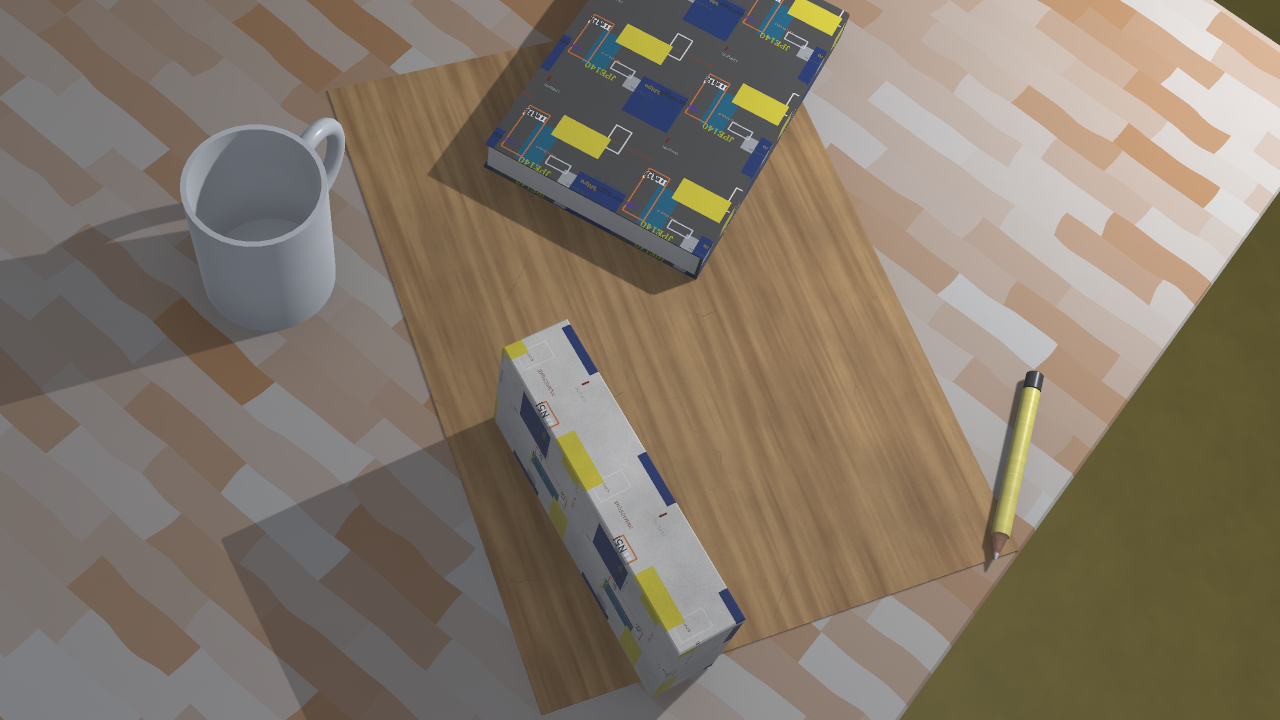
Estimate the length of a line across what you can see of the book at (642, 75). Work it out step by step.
Physical size ≈ 14.6 cm
Edge pixels: (567, 31), (771, 152)
Size in the image = sqrt((771 - 567)^2 + (152 - 31)^2) = 237 px
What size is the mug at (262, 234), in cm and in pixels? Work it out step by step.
Physical size ≈ 11.4 cm
Edge pixels: (262, 125), (262, 330)
Size in the image = 330 - 125 = 205 px
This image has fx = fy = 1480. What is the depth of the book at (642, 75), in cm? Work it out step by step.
Distance from the camera = focal length * physical size / size in the image = 1480 * 14.6 / 237 = 91.2 cm
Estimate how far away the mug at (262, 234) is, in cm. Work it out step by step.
Distance from the camera = focal length * physical size / size in the image = 1480 * 11.4 / 205 = 82.3 cm
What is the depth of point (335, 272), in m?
0.841
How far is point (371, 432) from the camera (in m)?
0.805
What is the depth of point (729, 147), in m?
0.887
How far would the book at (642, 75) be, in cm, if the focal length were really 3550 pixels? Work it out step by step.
Distance from the camera = focal length * physical size / size in the image = 3550 * 14.6 / 237 = 218.7 cm
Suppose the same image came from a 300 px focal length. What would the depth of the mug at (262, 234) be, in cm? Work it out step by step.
Distance from the camera = focal length * physical size / size in the image = 300 * 11.4 / 205 = 16.7 cm
